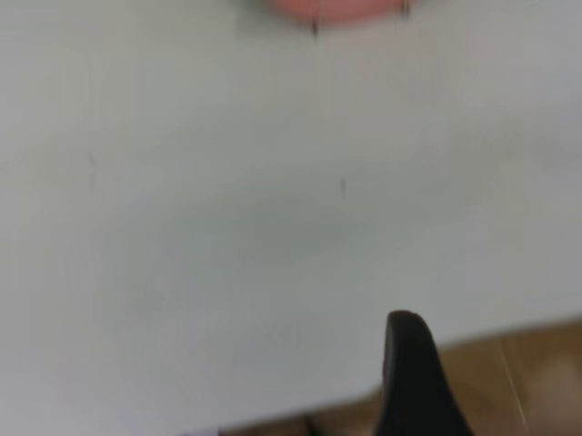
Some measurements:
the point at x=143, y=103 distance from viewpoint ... 19.1 inches
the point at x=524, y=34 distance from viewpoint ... 19.5 inches
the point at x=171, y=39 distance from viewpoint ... 19.8 inches
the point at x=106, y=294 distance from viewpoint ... 16.9 inches
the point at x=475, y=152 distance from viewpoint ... 18.1 inches
